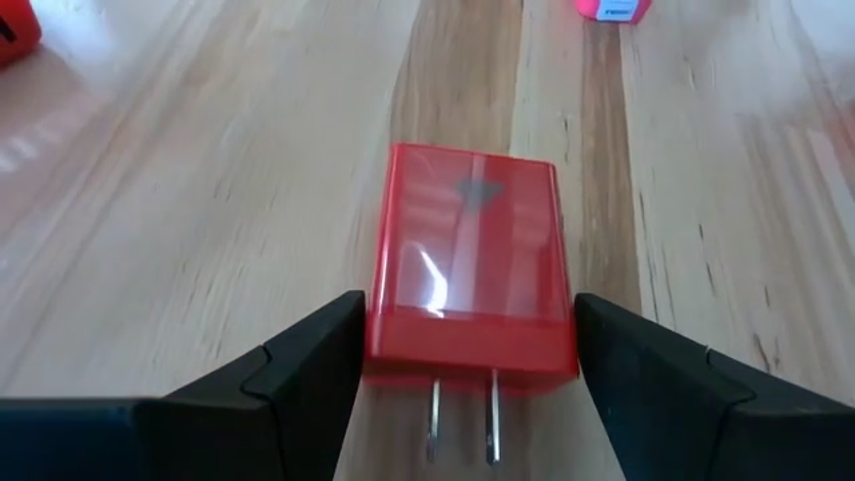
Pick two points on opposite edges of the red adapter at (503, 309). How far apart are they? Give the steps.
True span ~ 4.5 cm
Opposite edges: (373, 291), (574, 319)
Apparent span = sqrt((574 - 373)**2 + (319 - 291)**2) = 203 px
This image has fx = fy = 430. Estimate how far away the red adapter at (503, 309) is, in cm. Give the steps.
Depth = focal length * true span / apparent span = 430 * 4.5 / 203 = 9.5 cm
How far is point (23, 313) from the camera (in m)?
0.10
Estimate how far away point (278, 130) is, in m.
0.14
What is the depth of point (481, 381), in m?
0.10
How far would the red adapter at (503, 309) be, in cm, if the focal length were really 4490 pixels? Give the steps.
Depth = focal length * true span / apparent span = 4490 * 4.5 / 203 = 99.5 cm
